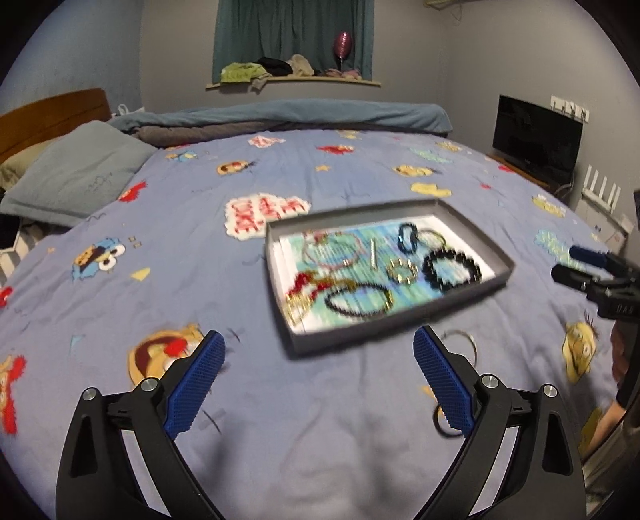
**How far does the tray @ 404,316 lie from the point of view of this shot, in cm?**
approximately 21.5 centimeters

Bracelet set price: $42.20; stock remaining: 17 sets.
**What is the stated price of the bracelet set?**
The stated price of the bracelet set is $42.20.

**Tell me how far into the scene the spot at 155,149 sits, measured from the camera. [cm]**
approximately 84.6 centimeters

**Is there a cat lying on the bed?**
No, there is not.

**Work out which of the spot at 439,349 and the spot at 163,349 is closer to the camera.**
the spot at 439,349

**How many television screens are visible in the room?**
One.

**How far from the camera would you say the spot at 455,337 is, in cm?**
approximately 21.6 centimeters

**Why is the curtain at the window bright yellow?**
It is not yellow; it is dark teal.

